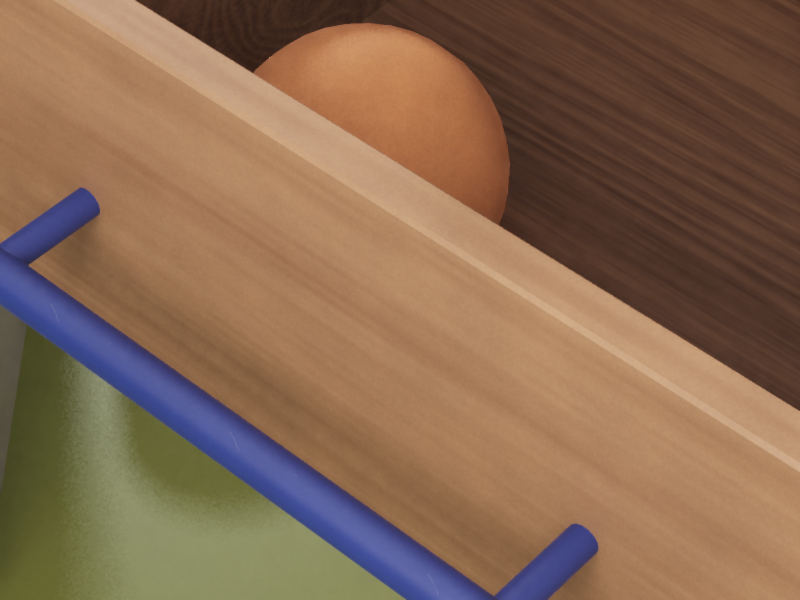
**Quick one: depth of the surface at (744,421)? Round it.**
Approximately 45 cm

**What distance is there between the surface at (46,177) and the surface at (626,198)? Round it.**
Approximately 17 cm

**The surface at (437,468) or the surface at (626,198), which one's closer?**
The surface at (437,468)

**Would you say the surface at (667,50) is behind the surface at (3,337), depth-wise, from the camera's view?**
No

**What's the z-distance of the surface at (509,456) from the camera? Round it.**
Approximately 51 cm

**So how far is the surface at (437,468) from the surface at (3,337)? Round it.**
Approximately 46 cm

